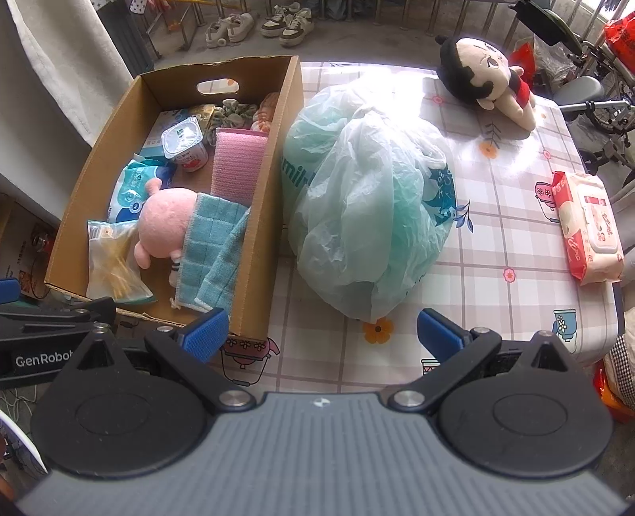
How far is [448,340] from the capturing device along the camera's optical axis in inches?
4.26

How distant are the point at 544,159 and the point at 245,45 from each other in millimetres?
1429

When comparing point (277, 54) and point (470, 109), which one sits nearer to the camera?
point (470, 109)

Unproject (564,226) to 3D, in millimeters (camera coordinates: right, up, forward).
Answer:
(412, 37, 374)

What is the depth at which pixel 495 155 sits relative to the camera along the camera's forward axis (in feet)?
1.421

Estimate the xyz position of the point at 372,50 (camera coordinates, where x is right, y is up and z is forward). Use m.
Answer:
(0.246, 0.944, 1.177)

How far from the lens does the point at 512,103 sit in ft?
1.316

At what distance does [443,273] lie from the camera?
1.209 ft

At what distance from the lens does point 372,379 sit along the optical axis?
33.0cm

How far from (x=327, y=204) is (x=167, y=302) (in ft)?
0.856

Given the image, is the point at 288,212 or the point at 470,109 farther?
the point at 470,109

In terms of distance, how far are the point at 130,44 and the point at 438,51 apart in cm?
145.9

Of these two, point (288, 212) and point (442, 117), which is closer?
point (288, 212)

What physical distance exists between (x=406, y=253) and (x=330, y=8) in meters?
1.616

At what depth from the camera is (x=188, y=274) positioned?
35.0 cm

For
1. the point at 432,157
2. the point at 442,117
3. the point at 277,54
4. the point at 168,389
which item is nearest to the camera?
the point at 168,389

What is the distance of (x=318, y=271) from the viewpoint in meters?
0.296

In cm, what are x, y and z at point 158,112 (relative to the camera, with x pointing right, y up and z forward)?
(-30.9, 25.9, 46.4)

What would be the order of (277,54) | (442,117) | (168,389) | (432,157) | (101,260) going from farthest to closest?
(277,54)
(442,117)
(101,260)
(432,157)
(168,389)

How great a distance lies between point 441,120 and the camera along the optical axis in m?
0.453

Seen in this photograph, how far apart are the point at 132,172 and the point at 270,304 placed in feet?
0.957

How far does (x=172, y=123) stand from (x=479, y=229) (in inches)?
21.18

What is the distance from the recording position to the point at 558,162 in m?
0.434
